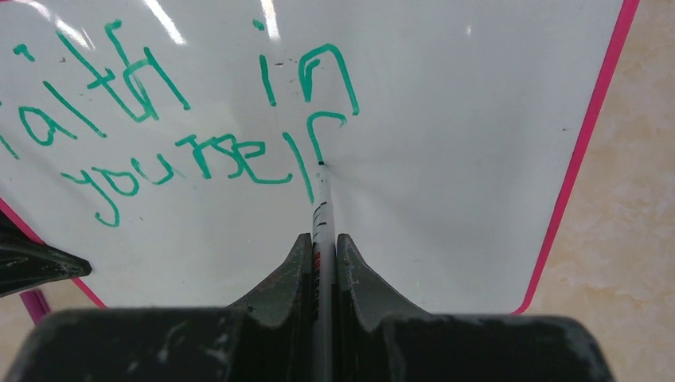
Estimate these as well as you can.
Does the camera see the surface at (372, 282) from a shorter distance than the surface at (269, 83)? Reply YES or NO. YES
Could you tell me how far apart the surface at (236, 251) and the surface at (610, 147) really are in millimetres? 349 mm
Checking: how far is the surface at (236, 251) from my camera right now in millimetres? 237 mm
